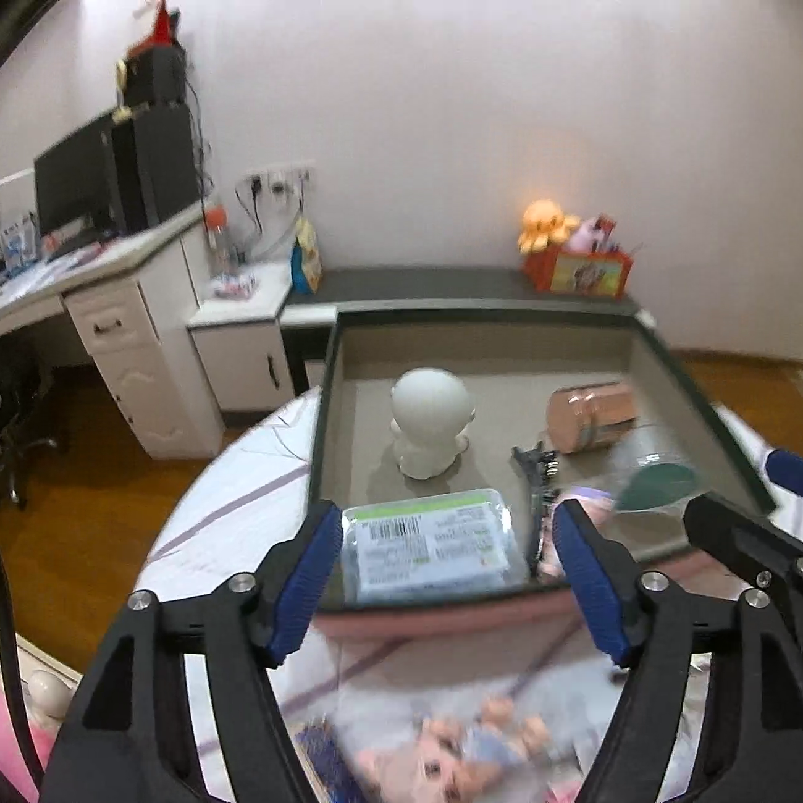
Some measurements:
The width across the white figurine at (430,399) works out to 4.2 cm.
The distance from the camera to the white figurine at (430,399) is 20.6 cm.
The range from the camera to the orange box at (553,269) is 108.2 cm.
